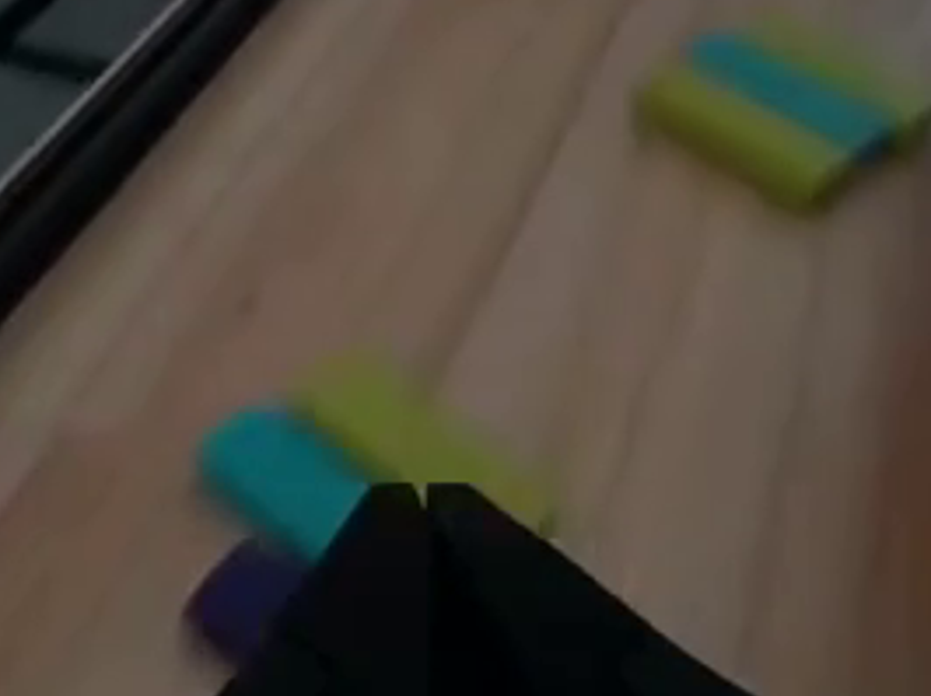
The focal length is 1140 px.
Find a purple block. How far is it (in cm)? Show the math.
Position in the image: (239, 596)
Endpoints: (210, 644), (272, 547)
Apparent size = sqrt((272 - 210)**2 + (644 - 547)**2) = 115 px
Real size ~ 2.7 cm
Distance from the camera = focal length * real size / apparent size = 1140 * 2.7 / 115 = 26.8 cm
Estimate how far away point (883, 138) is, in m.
0.38
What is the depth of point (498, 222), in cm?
37.3
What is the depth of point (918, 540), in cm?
28.7
